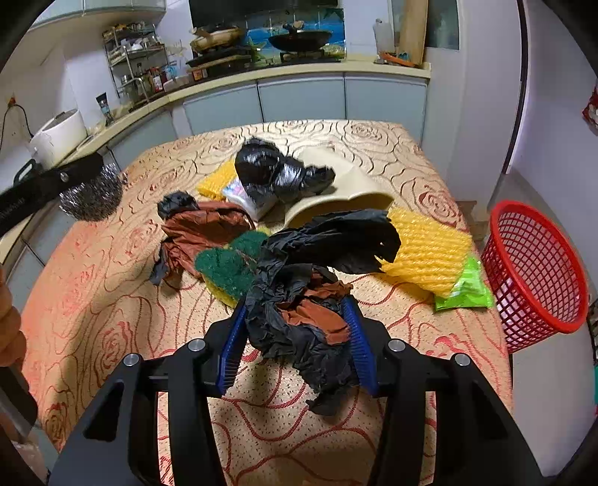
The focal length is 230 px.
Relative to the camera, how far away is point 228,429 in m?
0.102

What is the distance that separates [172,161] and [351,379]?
0.458m

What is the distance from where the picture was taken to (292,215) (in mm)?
177

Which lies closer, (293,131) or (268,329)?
(268,329)

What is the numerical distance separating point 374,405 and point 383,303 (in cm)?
7.2

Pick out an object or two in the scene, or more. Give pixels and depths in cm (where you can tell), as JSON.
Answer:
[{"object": "scourer", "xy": [92, 197]}, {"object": "black bag", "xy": [277, 172], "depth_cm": 18.1}, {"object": "red mesh basket", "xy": [534, 261]}, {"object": "yellow foam net", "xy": [426, 250]}, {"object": "brown bag", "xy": [202, 224], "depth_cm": 17.7}, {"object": "beige sheet", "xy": [336, 197], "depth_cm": 16.9}]

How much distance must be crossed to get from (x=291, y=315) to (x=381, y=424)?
0.290 ft

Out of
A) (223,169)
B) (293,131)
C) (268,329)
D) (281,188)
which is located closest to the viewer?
(268,329)

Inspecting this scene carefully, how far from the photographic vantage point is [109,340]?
144 millimetres

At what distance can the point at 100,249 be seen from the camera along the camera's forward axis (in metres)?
0.233

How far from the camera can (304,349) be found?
0.303 ft

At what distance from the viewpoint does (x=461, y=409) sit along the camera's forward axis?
41 mm

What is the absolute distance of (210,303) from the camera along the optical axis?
167 millimetres

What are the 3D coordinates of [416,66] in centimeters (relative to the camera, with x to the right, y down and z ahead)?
(53.2, -79.7, 68.4)

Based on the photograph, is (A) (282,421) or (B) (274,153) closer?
(A) (282,421)

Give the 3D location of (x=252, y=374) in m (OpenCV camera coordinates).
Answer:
(-0.028, 0.081, 0.128)

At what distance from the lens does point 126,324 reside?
0.156 metres

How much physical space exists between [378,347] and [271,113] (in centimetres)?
101.6
